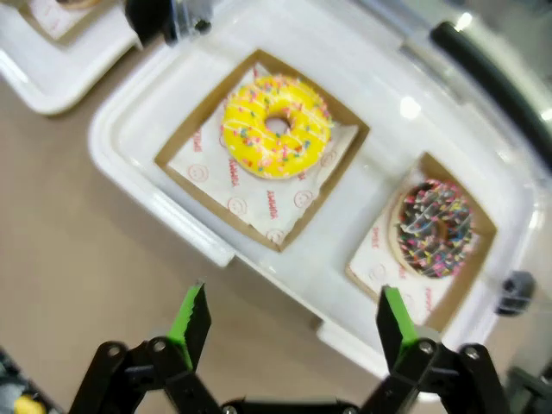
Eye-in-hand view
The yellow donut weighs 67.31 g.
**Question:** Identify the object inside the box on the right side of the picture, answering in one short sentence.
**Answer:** It is a dark donut with colorful sprinkles.

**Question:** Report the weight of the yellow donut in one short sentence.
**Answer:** The yellow donut weighs 67.31 g.

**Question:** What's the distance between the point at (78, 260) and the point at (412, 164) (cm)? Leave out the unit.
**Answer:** 34.6

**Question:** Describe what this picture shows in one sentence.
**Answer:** A gripper with black and green fingers is held above a white tray containing two sprinkled donuts, one yellow and one dark, each in a small paper-lined cardboard box.

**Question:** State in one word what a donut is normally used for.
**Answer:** Eating

